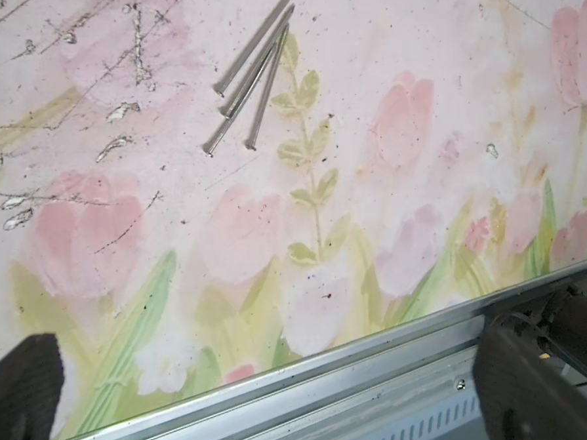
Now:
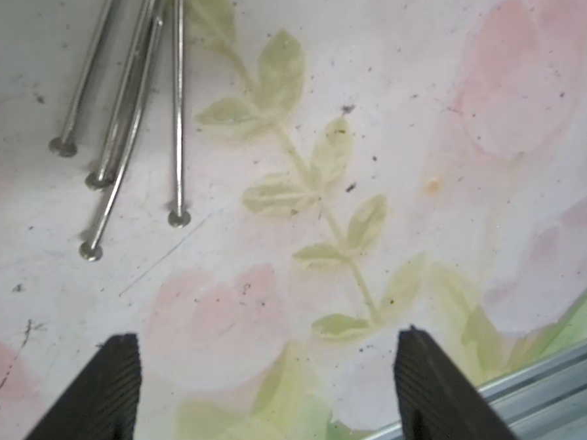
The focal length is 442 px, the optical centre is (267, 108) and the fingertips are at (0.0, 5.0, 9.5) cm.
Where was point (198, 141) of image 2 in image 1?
[268, 111]
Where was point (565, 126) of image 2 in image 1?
[418, 157]
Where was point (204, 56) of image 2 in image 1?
[282, 71]
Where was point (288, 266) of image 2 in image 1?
[287, 199]
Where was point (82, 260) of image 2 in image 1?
[198, 160]
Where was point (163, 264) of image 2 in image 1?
[232, 176]
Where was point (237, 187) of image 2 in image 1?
[277, 142]
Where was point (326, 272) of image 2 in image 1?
[303, 210]
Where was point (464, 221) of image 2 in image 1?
[371, 200]
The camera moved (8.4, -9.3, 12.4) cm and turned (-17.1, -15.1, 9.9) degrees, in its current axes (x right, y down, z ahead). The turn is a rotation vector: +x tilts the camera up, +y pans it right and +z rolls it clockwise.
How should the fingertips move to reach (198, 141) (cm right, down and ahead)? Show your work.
In image 1: (268, 111)
Lens distortion: small
With the camera's turn undone = (268, 111) rotated by (17.1, 15.1, -9.9) degrees = (379, -38)
Shift in x = 379 − 198 = 181 px
Pixels from centre = 379 − 267 = 112 px
Depth = (focal length × move right − pixels from centre × move ahead) / shift = (442 × 8.4 − 112 × 12.4) / 181 = (3712.8 − 1388.8) / 181 = 2324 / 181 = 12.8 cm
Right of the camera = (x − centre x) × depth / focal length = (198 − 267) × 12.8 / 442 = -2.0 cm
Down from the camera = (y − centre y) × depth / focal length = (141 − 108) × 12.8 / 442 = 1.0 cm
From the fingertips = (right, down, depth) − fingertips = (-2.0, 1.0, 12.8) − (0.0, 5.0, 9.5) = (-2.0, -4.0, 3.3) cm
If I closed now, would that point be between the fingertips? no
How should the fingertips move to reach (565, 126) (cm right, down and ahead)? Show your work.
In image 1: (418, 157)
Lens distortion: small
With the camera's turn undone = (418, 157) rotated by (17.1, 15.1, -9.9) degrees = (565, -22)
Shift in y = -22 − 126 = -148 px
Pixels from centre = -22 − 108 = -130 px
Depth = (focal length × move down − pixels from centre × move ahead) / shift = (442 × (-9.3) − (-130) × 12.4) / (-148) = (-4110.6 − (-1612)) / (-148) = -2498.6 / (-148) = 16.9 cm
Right of the camera = (x − centre x) × depth / focal length = (565 − 267) × 16.9 / 442 = 11.4 cm
Down from the camera = (y − centre y) × depth / focal length = (126 − 108) × 16.9 / 442 = 0.7 cm
From the fingertips = (right, down, depth) − fingertips = (11.4, 0.7, 16.9) − (0.0, 5.0, 9.5) = (11.4, -4.3, 7.4) cm
If I closed now, would that point be between the fingertips? no
